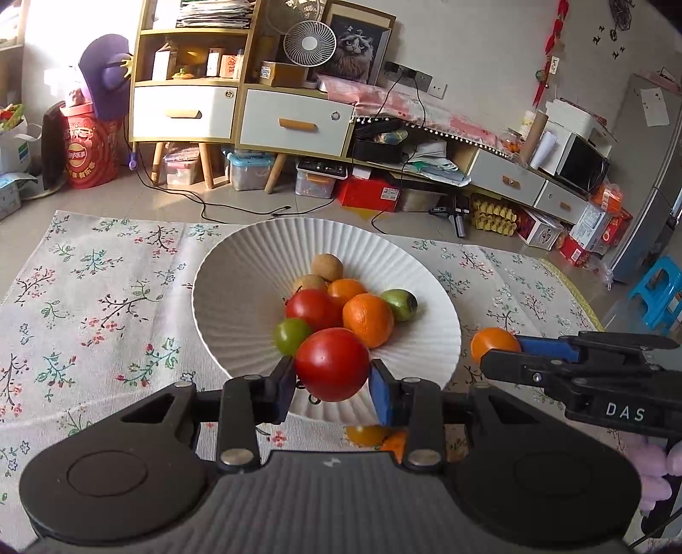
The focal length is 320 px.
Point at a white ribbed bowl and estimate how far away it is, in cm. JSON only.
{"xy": [239, 290], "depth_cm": 24.1}
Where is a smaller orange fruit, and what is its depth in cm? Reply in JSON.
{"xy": [346, 289], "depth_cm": 26.0}
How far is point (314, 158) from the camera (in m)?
1.099
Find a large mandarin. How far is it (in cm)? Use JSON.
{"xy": [368, 320], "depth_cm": 22.5}
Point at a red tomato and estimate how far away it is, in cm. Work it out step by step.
Pixel: (331, 365)
Opposite edges: (307, 337), (359, 390)
Size in the image = √((359 − 307)² + (390 − 337)²) = 74 px
Physical size ≈ 3.4 cm
Distance = focal length × physical size / size in the image = 320 × 3.4 / 74 = 14.7 cm
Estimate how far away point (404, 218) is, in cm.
124.0
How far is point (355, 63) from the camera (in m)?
1.021
